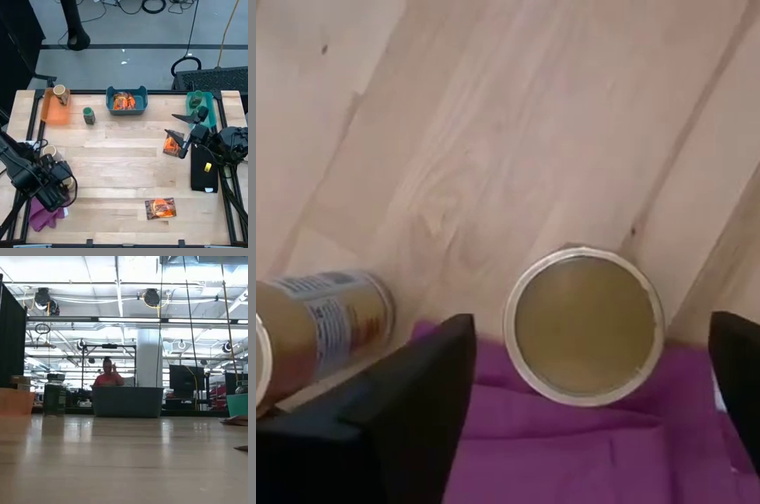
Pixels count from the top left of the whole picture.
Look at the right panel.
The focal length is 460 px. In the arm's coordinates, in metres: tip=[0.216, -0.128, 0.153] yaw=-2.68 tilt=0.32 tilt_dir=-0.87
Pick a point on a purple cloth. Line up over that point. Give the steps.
Purple cloth: pixel (554, 455)
Where the gripper would land: (584, 303)
Gap right in the image: about -0.015 m
Gap up in the image: about -0.092 m
Image right, in the arm's axes = (cos(yaw), sin(yaw)) = (cos(-2.68), sin(-2.68)) = (-0.895, -0.445)
Image up, in the arm's axes = (-sin(yaw), cos(yaw)) = (0.445, -0.895)
Move = gap right * image right + gap up * image up = -0.015 * (-0.895, -0.445) + (-0.092) * (0.445, -0.895) = (-0.028, 0.089) m
Goal = tip + move = (0.216, -0.128) + (-0.028, 0.089) = (0.188, -0.039) m
Distance to move = sqrt((-0.028)^2 + 0.089^2) = 0.093 m
Lined up already (within 0.02 m)? 0.093 >= 0.02, so no
